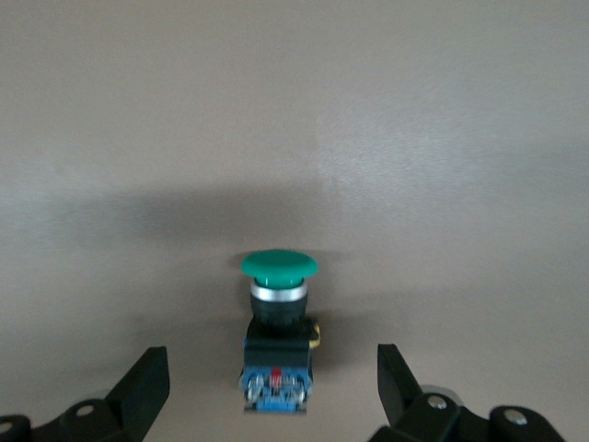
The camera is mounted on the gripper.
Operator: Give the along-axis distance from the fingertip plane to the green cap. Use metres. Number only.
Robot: 0.022
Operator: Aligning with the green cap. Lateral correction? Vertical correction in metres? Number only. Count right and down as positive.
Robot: (0.001, -0.034)
